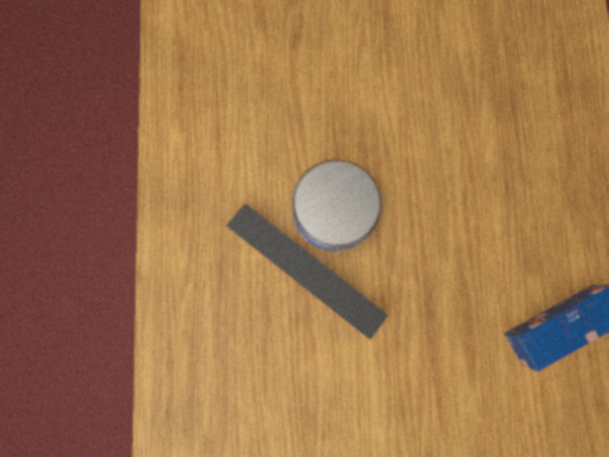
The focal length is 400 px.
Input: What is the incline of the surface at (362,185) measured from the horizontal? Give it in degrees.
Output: 0
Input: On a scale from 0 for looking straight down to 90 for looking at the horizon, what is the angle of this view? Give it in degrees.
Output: 8
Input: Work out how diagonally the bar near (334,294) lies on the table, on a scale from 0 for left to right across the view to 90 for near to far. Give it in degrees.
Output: 38
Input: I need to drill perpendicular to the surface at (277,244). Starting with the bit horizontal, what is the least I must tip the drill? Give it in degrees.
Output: 90
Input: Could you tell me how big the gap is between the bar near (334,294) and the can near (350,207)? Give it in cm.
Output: 0.9
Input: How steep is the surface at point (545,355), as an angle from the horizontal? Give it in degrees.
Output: 0
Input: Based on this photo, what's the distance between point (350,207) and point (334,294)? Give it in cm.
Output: 8.3
